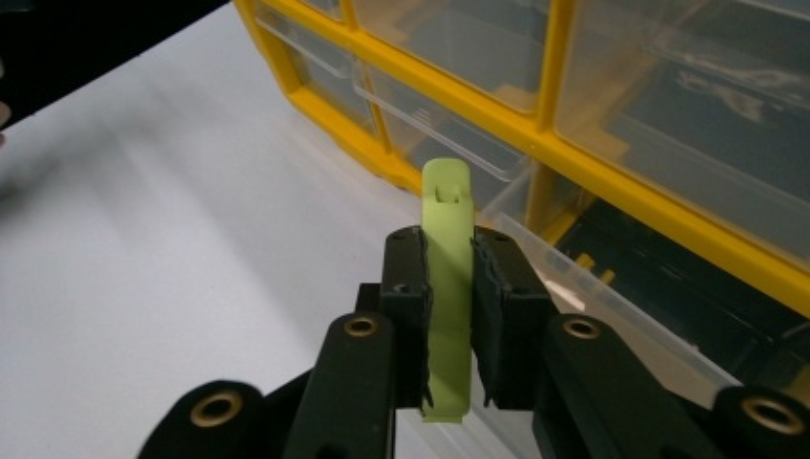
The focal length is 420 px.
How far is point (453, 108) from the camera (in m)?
0.192
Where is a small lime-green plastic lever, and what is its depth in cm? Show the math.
Pixel: (447, 209)
Endpoints: (447, 159), (447, 421)
Size in pixels = 421 - 159 = 262 px
True size ≈ 5.5 cm
Depth = focal length × true size / size in pixels = 420 × 5.5 / 262 = 8.8 cm
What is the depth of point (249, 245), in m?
0.309
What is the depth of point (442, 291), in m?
0.088
